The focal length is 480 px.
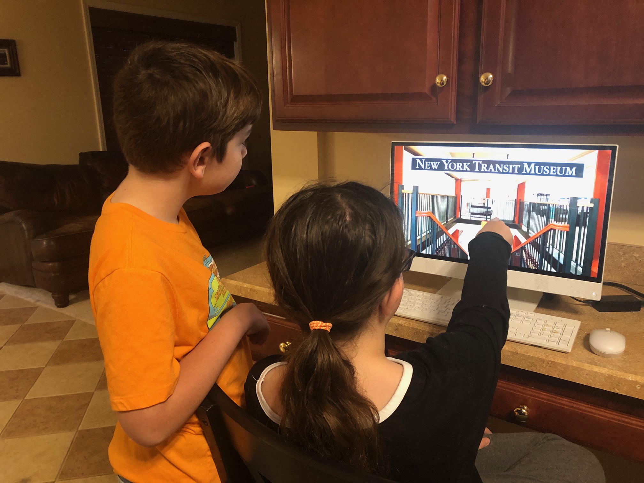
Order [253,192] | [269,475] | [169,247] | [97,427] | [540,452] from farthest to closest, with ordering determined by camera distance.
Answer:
1. [253,192]
2. [97,427]
3. [540,452]
4. [169,247]
5. [269,475]

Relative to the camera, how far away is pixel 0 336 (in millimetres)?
2965

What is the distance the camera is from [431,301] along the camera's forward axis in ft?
4.09

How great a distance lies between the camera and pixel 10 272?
3.58m

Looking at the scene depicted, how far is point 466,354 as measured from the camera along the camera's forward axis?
28.4 inches

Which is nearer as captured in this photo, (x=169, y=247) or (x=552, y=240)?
(x=169, y=247)

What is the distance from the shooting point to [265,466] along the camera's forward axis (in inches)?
22.1

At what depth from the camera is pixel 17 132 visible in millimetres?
4168

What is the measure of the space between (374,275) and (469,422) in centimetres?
27

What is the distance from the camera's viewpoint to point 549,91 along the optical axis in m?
1.01

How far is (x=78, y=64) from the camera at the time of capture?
14.9ft

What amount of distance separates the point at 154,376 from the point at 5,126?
4.37 m

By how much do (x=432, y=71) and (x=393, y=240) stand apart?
61 cm

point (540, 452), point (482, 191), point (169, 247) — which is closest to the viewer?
point (169, 247)

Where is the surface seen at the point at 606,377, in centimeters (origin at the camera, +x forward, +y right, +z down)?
(93, 55, 26)

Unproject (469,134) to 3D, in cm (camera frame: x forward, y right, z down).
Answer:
(124, 38, -28)

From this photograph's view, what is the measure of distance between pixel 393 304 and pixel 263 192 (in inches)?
170

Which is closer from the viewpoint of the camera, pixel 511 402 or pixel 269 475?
pixel 269 475

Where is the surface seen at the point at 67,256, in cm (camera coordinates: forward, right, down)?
(332, -176, 10)

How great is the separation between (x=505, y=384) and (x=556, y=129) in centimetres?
57

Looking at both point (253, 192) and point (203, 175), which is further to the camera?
point (253, 192)

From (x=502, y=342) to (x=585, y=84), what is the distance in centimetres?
56

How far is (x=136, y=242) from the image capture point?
2.27 ft
